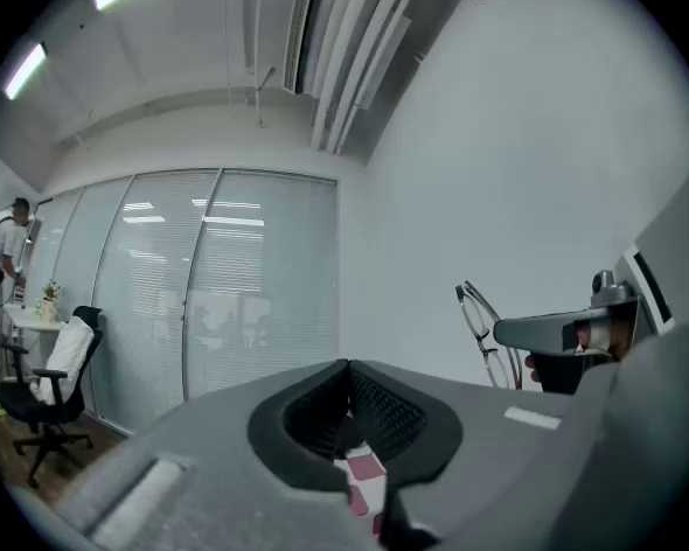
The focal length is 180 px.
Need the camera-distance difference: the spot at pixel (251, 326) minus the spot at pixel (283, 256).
-0.17 m

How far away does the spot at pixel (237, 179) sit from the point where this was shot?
1.29 m

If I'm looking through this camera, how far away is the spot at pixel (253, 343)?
1.05 m

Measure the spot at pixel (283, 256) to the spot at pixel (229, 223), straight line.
0.50 m

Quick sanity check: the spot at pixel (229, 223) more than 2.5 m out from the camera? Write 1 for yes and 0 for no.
0

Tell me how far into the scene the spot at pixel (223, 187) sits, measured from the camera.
1.23 m

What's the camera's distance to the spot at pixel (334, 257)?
1.36 m

